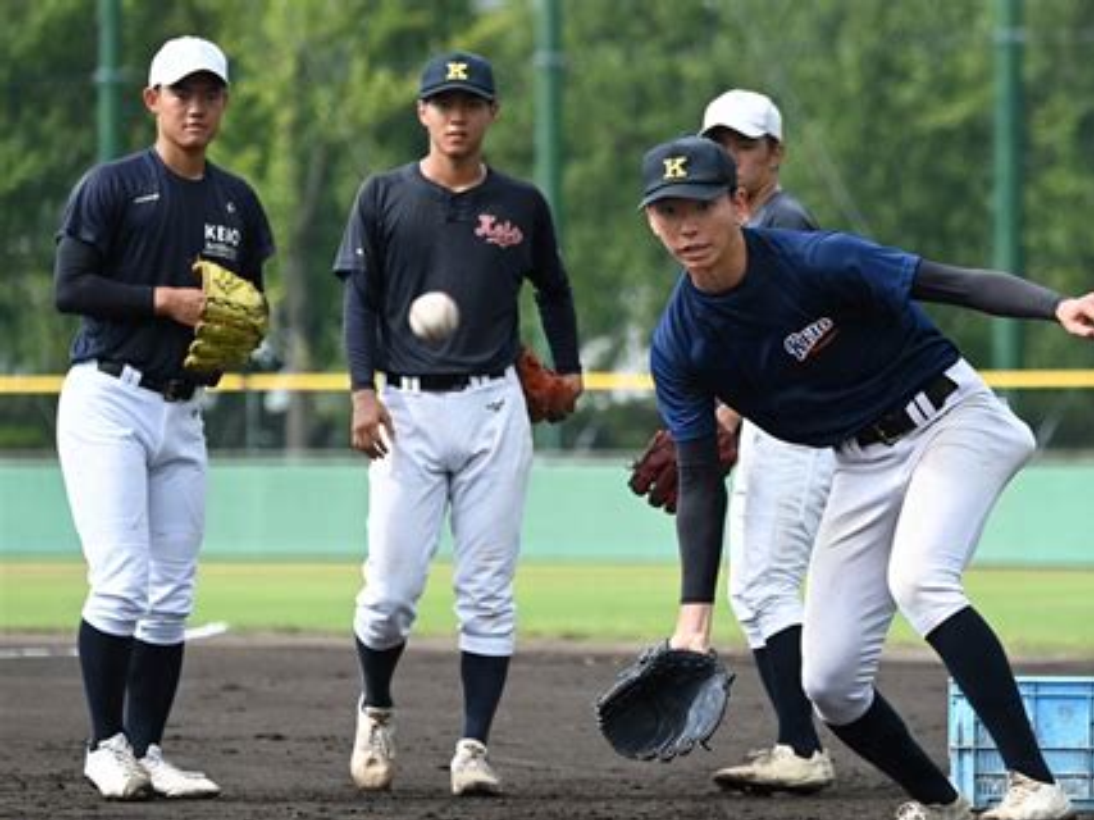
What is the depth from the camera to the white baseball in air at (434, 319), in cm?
1493.7
